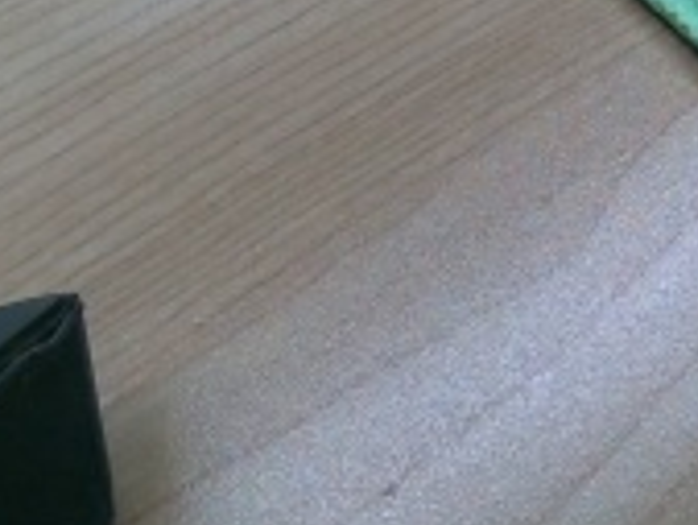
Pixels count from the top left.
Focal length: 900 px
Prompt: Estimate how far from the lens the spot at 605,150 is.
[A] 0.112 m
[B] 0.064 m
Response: [A]

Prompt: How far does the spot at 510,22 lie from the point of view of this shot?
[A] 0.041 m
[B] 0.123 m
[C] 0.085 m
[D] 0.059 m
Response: [B]

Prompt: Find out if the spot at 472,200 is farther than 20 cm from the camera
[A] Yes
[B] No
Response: [B]

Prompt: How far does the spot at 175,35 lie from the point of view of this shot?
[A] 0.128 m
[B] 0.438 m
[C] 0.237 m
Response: [A]

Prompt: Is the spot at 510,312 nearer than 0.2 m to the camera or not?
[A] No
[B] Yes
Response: [B]

